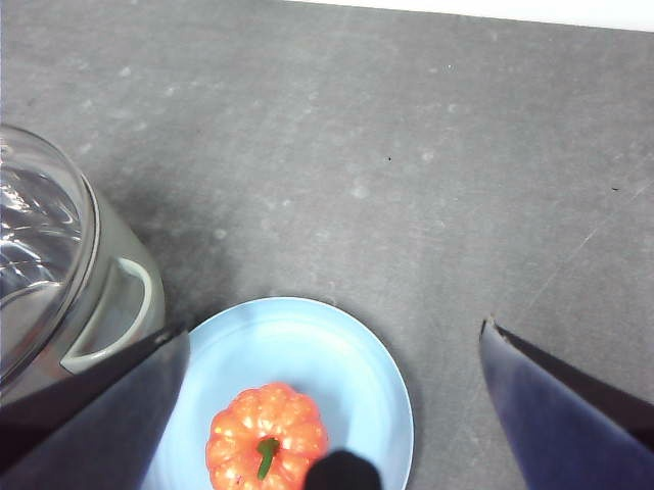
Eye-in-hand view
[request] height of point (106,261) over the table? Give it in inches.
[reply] approximately 4.9 in
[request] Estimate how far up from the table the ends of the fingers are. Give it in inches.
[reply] approximately 9.3 in
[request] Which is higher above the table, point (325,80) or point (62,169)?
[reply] point (62,169)
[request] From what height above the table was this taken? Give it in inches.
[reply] approximately 14.3 in
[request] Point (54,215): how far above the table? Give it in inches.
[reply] approximately 3.0 in
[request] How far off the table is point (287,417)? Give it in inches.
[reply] approximately 2.3 in
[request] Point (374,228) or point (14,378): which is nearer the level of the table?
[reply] point (374,228)
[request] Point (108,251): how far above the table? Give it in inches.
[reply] approximately 4.9 in
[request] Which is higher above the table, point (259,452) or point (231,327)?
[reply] point (259,452)
